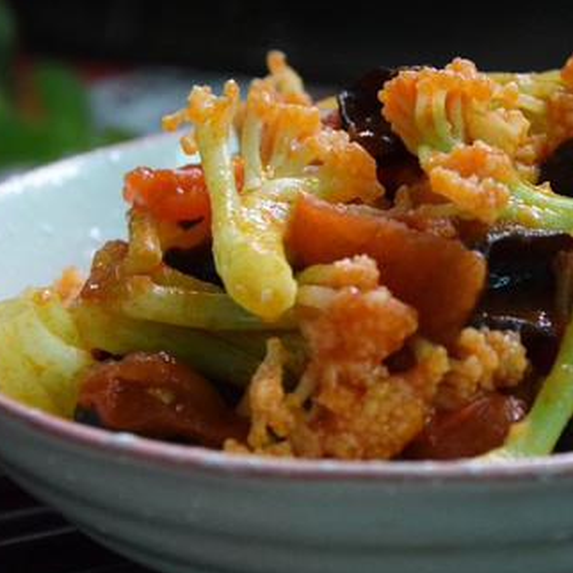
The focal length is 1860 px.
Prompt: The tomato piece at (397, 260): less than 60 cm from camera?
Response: yes

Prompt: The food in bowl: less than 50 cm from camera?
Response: yes

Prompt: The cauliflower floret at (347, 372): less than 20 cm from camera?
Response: no

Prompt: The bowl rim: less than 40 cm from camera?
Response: yes

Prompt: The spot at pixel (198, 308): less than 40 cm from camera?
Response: yes

